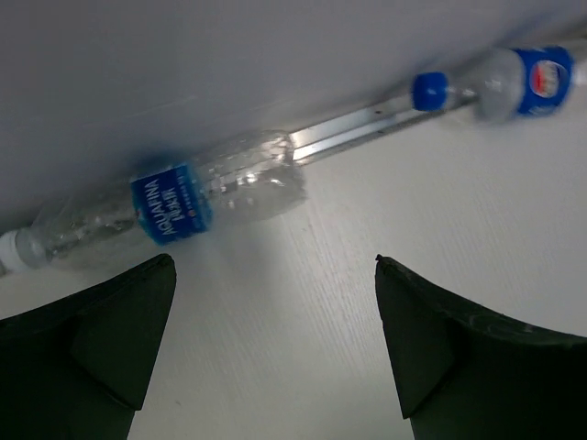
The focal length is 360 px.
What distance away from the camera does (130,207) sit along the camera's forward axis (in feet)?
0.904

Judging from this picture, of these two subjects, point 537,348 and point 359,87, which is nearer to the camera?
point 537,348

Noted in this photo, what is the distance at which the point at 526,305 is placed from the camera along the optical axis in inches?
13.32

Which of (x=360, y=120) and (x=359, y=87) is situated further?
(x=360, y=120)

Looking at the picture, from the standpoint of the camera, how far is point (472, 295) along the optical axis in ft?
1.092

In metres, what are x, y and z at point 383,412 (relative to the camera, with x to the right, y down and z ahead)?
(0.089, 0.172, 0.326)

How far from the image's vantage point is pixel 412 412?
105 millimetres

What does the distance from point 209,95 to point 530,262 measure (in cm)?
32.7

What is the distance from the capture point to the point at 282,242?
1.030 ft

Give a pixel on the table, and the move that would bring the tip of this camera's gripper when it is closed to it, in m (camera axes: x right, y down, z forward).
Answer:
(303, 348), offset (0.020, 0.094, 0.168)

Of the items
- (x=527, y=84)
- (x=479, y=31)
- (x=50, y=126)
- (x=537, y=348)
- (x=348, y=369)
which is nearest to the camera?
(x=537, y=348)

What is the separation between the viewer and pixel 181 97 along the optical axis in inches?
6.99

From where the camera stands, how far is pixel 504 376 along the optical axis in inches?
2.37

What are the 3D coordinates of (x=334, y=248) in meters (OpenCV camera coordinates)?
(0.042, 0.022, 0.319)

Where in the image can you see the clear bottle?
[249,179]

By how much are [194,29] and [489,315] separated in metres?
0.129

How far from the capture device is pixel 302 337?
31.7 cm

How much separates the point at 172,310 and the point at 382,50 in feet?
0.829

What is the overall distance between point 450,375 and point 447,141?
0.292m
